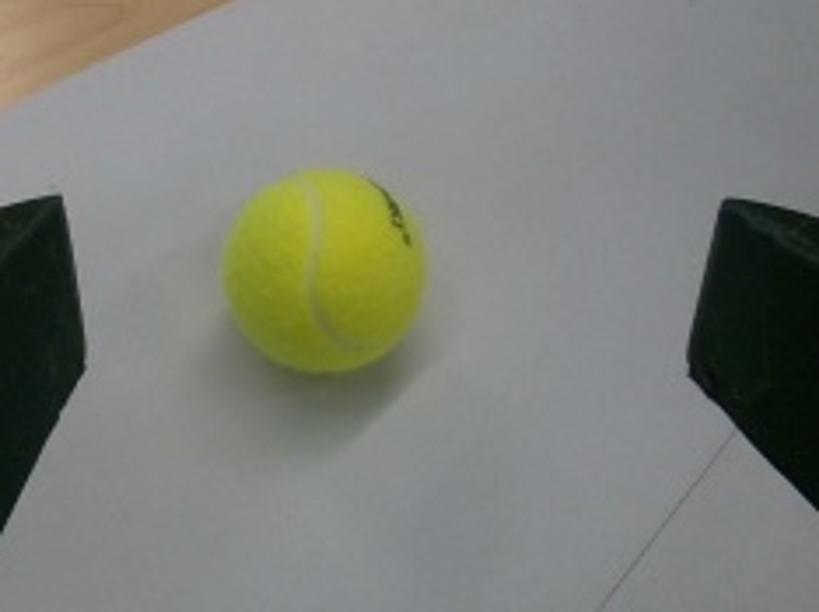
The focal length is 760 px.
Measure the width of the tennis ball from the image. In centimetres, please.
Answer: 6.2cm
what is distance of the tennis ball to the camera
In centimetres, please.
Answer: 22.2cm
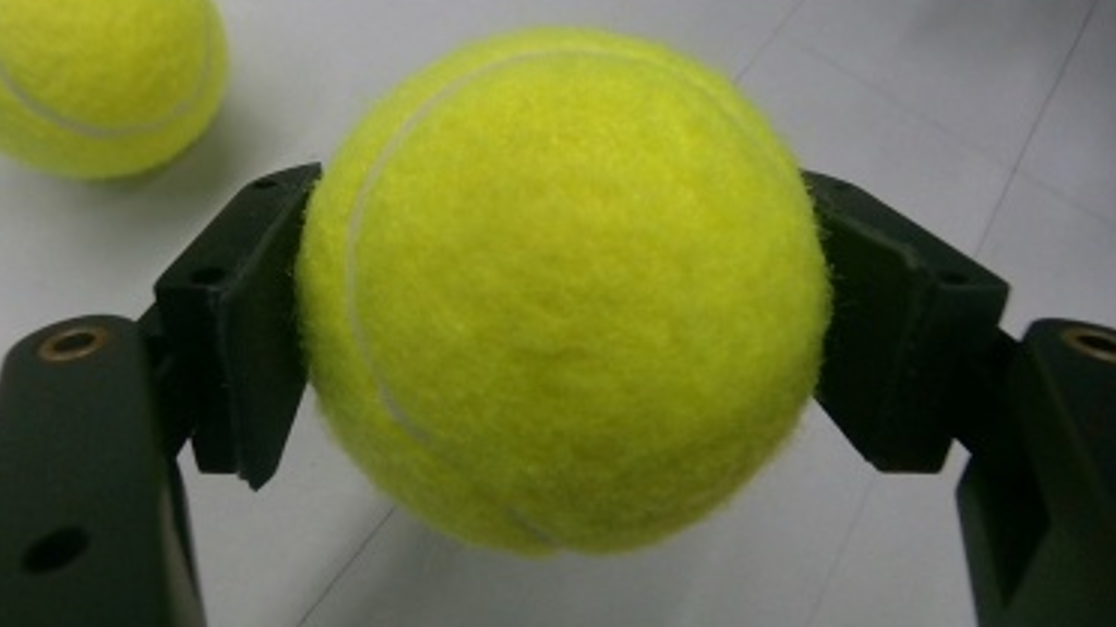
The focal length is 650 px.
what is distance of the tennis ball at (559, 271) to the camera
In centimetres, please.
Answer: 7.1cm
